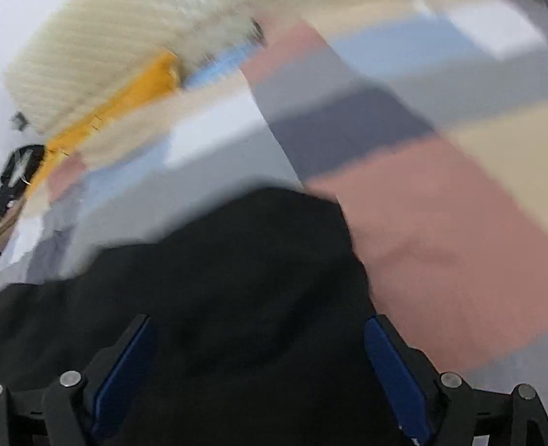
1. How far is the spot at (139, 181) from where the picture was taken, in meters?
Around 0.498 m
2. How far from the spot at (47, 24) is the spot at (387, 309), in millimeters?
Around 1203 mm
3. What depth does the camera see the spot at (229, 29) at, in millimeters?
Around 746 mm
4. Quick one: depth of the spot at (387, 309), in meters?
Around 0.208 m
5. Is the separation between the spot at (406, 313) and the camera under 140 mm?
No
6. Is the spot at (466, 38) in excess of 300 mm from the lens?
Yes
